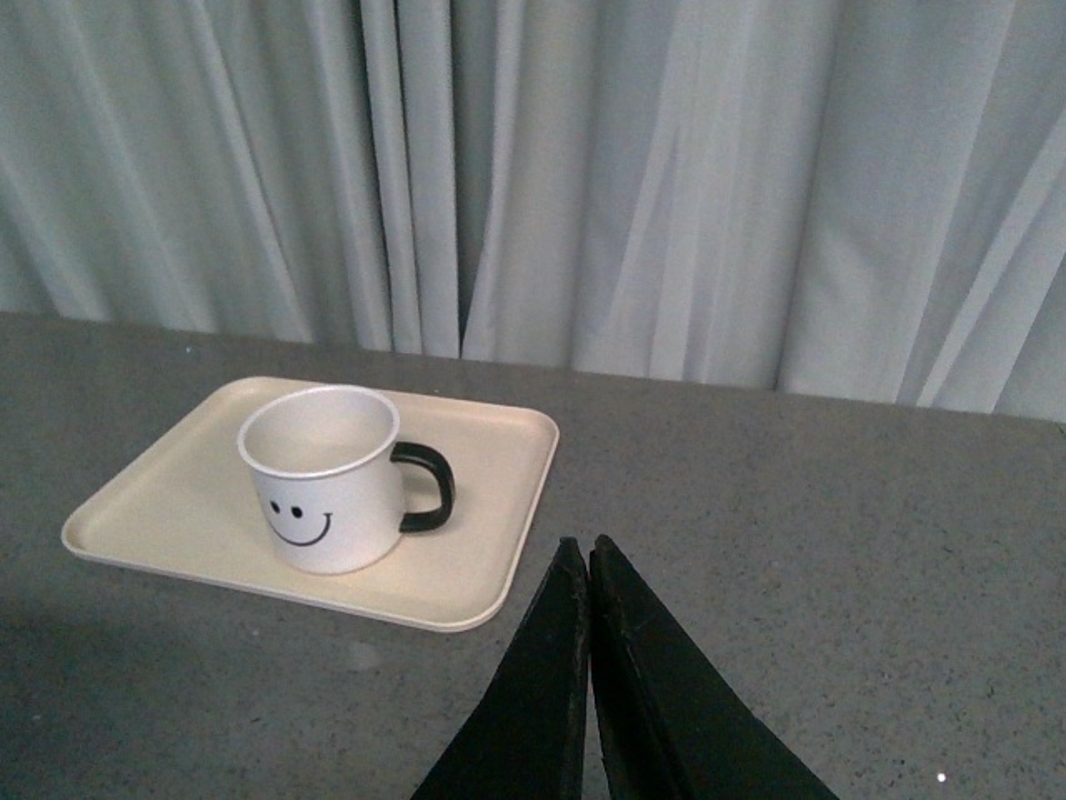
The camera defines the axes x right, y down, z forward. What's the position of the mug relative to it in centimeters? (-14.2, 2.7, 44.3)
Estimate the camera-relative 3D coordinates of the handle. Units: centimeters. Axes: x right, y down, z forward. (-6.4, 2.9, 39.1)
